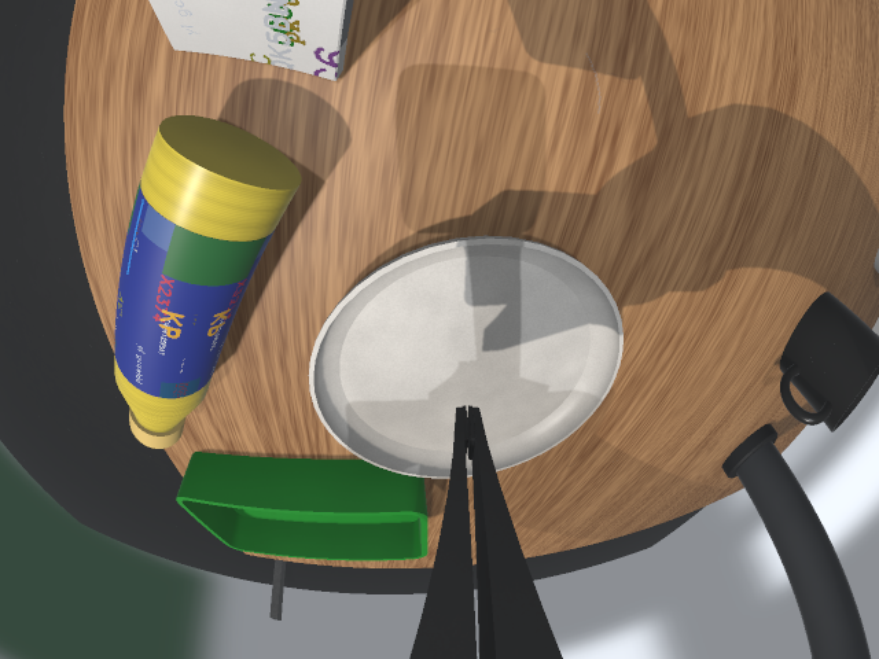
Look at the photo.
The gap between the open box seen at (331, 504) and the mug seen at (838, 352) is 28.2 cm.
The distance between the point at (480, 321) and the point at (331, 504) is 12.2 cm.
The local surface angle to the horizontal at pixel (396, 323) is 0°.
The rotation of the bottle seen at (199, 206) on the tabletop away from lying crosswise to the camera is 51°.
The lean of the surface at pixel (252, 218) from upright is 37°.
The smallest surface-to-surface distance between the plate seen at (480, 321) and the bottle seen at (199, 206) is 2.9 cm.
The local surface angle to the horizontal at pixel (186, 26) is 58°.
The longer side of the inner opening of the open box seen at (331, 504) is 14.9 cm.
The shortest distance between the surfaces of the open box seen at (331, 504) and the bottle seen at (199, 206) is 4.7 cm.
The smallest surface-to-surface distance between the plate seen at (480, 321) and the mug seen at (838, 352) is 19.4 cm.
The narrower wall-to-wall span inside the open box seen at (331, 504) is 8.5 cm.
